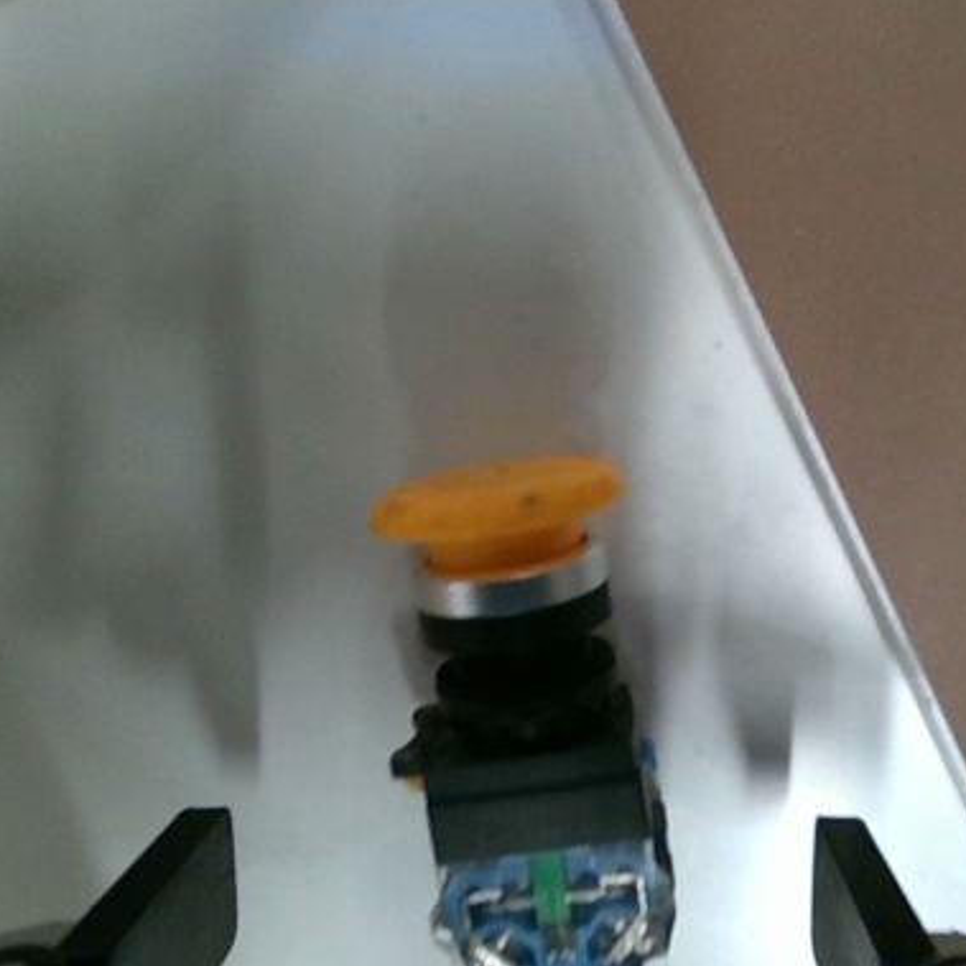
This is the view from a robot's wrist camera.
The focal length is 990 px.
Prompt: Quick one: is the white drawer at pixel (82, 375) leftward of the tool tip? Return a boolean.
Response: true

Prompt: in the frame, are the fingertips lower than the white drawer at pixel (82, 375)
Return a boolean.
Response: True.

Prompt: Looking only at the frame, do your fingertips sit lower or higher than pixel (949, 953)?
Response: The fingertips are higher in the frame.

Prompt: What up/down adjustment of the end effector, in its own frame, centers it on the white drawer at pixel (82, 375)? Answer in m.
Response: You'd move 0.077 meters up.

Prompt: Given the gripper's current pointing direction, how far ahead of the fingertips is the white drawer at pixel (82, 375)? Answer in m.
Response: 0.021 meters more.

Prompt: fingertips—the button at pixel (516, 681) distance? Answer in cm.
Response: I estimate 3.3 centimeters.

